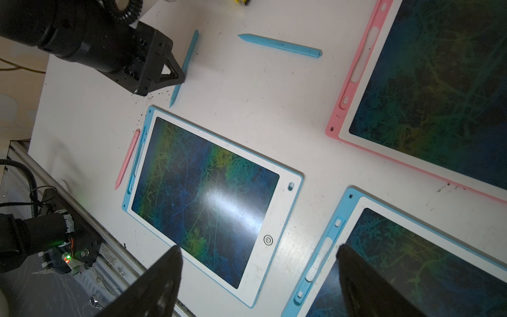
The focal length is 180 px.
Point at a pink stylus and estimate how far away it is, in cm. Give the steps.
Position in the image: (138, 131)
Edges: (115, 189), (138, 128)
Apparent span = √((138 - 115)² + (189 - 128)²) = 65 px
True span ≈ 12.3 cm
Distance = focal length × true span / apparent span = 180 × 12.3 / 65 = 34.1 cm
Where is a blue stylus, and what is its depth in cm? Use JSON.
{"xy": [307, 51], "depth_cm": 22.6}
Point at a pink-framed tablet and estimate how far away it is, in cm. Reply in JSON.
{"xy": [419, 109], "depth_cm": 18.6}
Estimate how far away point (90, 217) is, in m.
0.38
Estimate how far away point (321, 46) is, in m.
0.22
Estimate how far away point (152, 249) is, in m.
0.31
